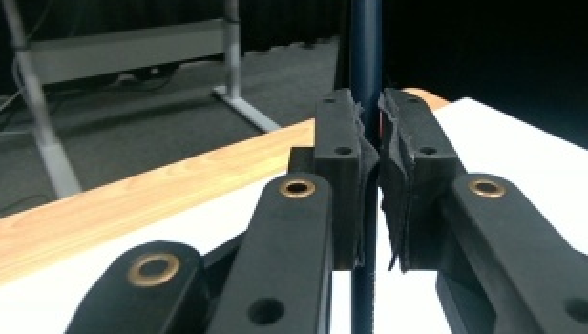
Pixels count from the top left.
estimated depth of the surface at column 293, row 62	2.58 m.
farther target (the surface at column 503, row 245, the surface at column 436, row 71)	The surface at column 436, row 71.
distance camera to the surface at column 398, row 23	1.38 m.
